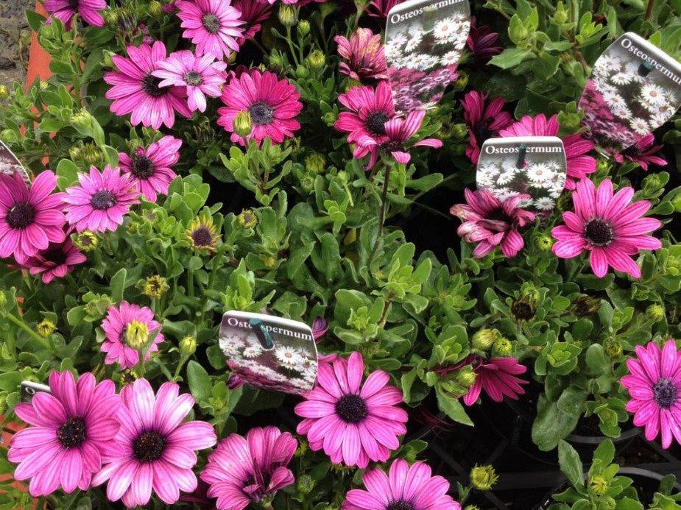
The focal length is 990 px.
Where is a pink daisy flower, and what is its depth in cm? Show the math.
Pixel: (152, 447)
Opposite edges: (130, 507), (176, 385)
Span in the image = sqrt((176 - 130)**2 + (507 - 385)**2) = 130 px
True span ~ 6.3 cm
Depth = focal length * true span / span in the image = 990 * 6.3 / 130 = 48.0 cm
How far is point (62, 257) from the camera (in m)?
0.58
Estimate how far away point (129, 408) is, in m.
0.48
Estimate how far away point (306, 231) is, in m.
0.61
